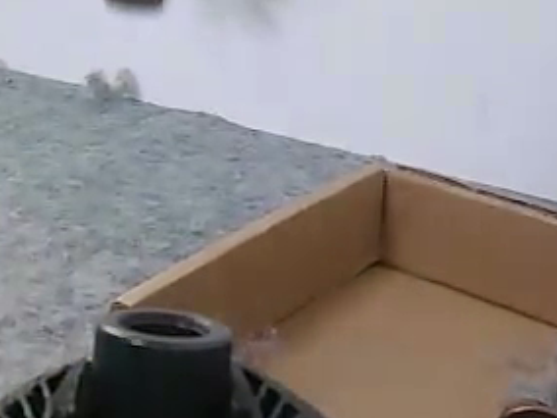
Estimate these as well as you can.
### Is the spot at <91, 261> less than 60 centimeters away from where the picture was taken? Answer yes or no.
yes

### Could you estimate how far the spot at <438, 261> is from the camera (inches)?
13.5 inches.

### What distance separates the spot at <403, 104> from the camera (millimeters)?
458 millimeters or so.

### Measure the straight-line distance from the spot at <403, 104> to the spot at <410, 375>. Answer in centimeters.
About 20.1 centimeters.

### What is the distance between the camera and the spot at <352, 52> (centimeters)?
It's about 46.2 centimeters away.

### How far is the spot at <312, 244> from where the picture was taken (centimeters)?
About 31.0 centimeters from the camera.

